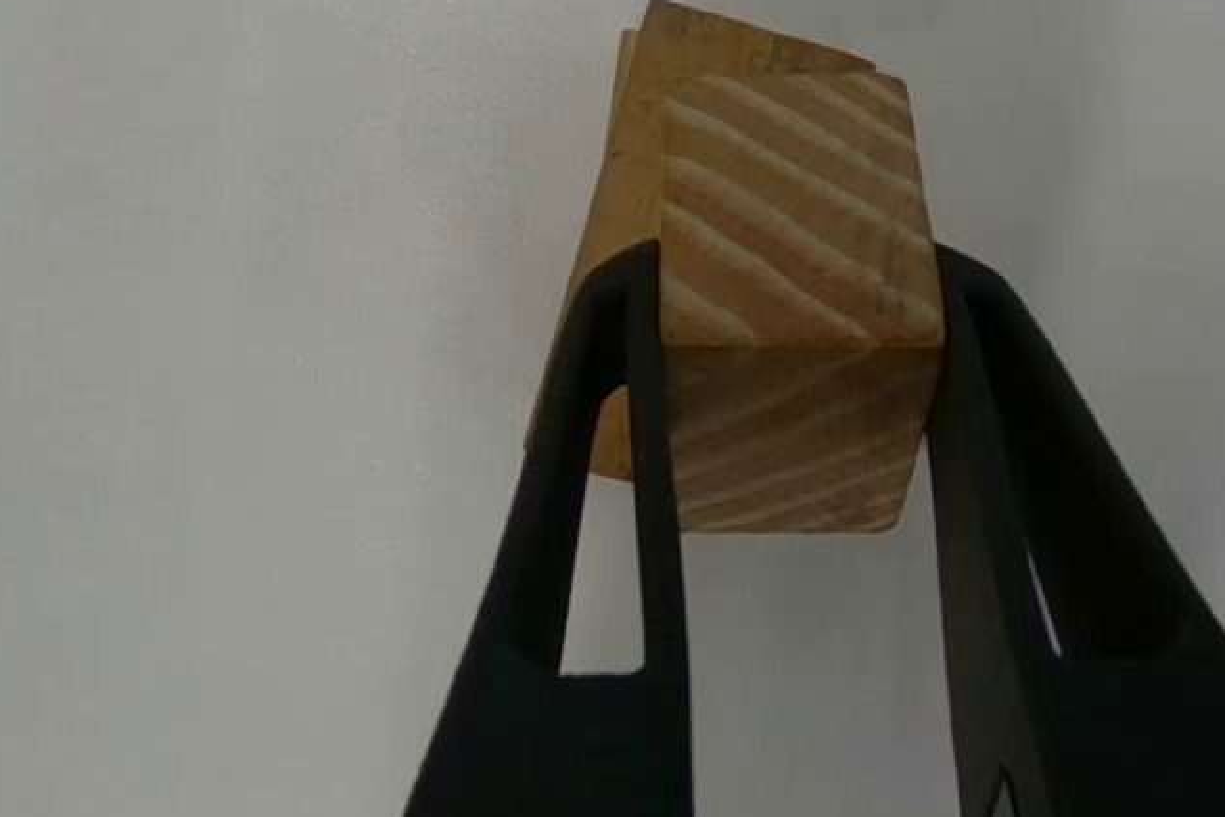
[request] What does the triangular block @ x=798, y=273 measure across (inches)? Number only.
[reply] 1.0
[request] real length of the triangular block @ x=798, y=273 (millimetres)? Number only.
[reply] 48
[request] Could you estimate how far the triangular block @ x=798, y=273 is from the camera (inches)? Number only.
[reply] 4.5
